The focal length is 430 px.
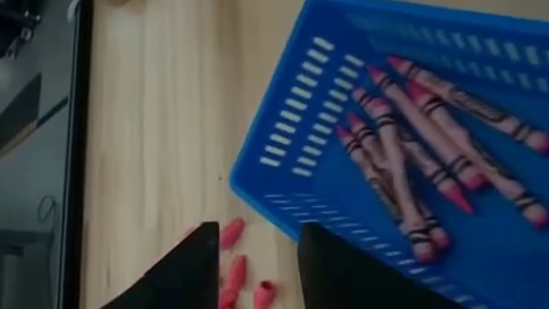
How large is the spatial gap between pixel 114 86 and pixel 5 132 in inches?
155.13

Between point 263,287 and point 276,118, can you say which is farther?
point 263,287

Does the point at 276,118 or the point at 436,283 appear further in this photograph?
the point at 276,118

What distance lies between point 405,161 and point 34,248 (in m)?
3.048

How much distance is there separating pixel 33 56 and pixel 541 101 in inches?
160.42

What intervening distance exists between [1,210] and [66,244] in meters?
3.622

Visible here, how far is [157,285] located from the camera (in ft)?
0.222

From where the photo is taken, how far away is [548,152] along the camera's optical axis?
0.189 m

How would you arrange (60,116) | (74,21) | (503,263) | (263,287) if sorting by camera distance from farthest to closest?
(60,116) > (74,21) > (263,287) > (503,263)

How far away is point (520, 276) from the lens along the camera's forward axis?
0.186 meters

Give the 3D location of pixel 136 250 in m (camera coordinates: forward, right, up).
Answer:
(0.390, -0.131, -0.091)

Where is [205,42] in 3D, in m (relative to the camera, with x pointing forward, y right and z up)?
(0.378, -0.062, 0.099)

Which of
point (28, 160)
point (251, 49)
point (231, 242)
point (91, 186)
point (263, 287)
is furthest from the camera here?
point (28, 160)

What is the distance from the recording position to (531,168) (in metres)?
0.192

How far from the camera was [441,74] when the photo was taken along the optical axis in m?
0.227

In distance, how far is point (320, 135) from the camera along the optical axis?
256mm

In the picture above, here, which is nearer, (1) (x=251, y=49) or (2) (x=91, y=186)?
(1) (x=251, y=49)

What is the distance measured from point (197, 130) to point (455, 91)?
21.3 cm

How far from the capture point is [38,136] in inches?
120.92

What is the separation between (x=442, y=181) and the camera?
0.209 m

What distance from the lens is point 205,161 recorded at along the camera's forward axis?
13.66 inches

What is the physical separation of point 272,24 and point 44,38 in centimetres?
372.3

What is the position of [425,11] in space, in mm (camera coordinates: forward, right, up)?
(179, 59, 57)
